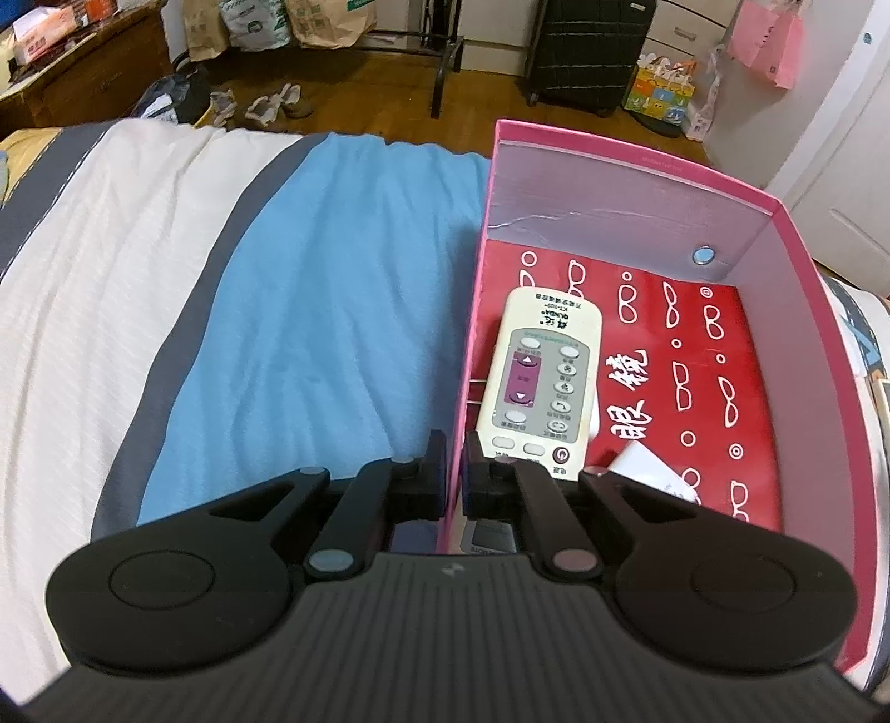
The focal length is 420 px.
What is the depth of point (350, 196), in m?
0.307
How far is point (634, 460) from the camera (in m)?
0.176
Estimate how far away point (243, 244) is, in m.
0.271
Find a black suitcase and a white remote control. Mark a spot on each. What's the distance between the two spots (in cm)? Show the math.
Black suitcase: at (585, 46), depth ≈ 101.8 cm
White remote control: at (539, 410), depth ≈ 18.4 cm
Gap in the image plane ≈ 104.0 cm
Depth gap = 101.8 − 18.4 = 83.4 cm
Total distance = √(gap in the image plane² + depth gap²) = √(104.0² + 83.4²) = 133.3 cm
